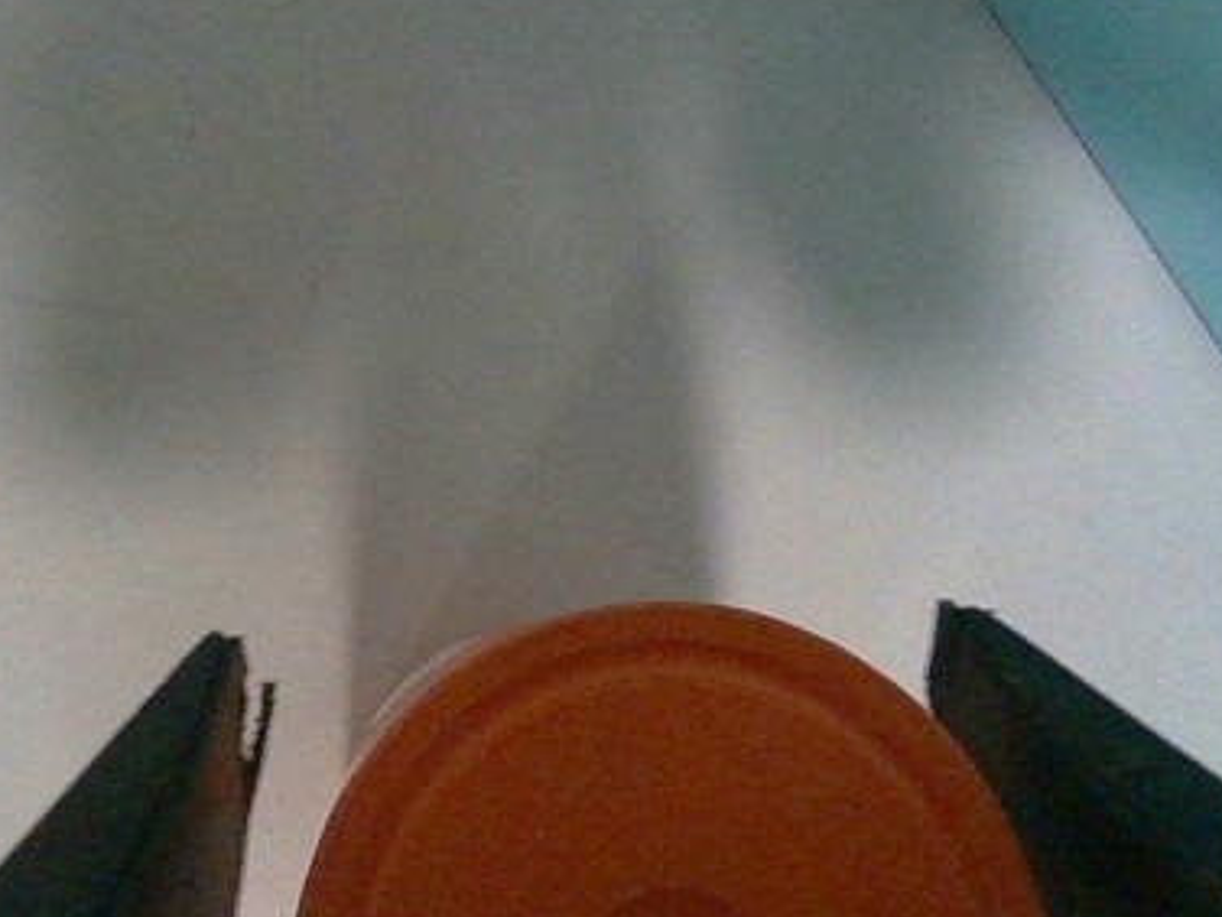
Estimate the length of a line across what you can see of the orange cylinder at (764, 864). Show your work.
Physical size ≈ 4.3 cm
Edges: (313, 864), (1025, 864)
Apparent size = 1025 - 313 = 712 px
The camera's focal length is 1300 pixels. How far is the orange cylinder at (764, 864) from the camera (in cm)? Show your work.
Distance = focal length · physical size / apparent size = 1300 · 4.3 / 712 = 7.9 cm
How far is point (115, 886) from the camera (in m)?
0.077
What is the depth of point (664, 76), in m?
0.173
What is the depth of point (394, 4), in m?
0.173
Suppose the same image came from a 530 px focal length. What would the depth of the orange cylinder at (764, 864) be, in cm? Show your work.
Distance = focal length · physical size / apparent size = 530 · 4.3 / 712 = 3.2 cm
